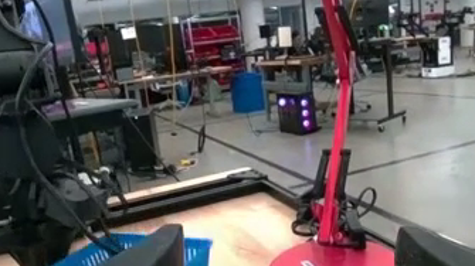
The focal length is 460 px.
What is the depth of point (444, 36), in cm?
546.1
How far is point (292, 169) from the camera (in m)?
3.90
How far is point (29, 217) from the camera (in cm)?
50.2
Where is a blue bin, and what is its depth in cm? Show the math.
Pixel: (248, 102)
Edge pixels: (248, 72), (248, 112)
Span in pixels = 112 - 72 = 40 px
Physical span ≈ 48.9 cm
Distance from the camera = focal length × physical span / span in pixels = 460 × 48.9 / 40 = 562.4 cm
